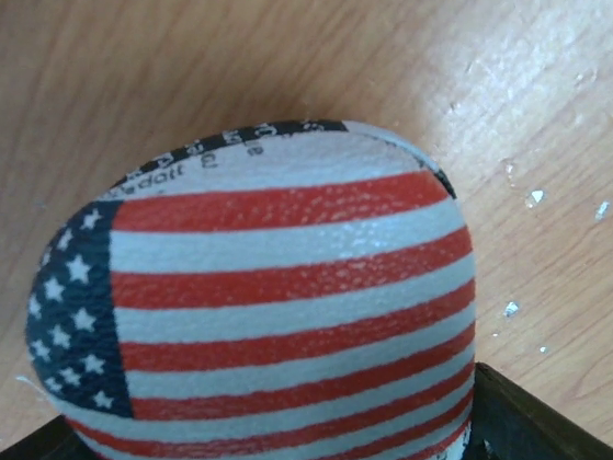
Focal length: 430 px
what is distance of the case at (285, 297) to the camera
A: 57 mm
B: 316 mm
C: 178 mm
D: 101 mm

A

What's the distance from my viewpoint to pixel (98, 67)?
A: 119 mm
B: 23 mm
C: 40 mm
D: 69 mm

D

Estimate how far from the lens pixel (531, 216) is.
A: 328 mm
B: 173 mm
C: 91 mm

C

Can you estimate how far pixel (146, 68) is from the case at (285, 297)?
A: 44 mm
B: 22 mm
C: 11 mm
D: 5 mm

A

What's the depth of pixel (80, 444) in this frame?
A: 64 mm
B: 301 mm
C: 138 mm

A

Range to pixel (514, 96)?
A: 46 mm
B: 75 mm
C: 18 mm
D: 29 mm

B

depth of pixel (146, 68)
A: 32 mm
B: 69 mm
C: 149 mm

B

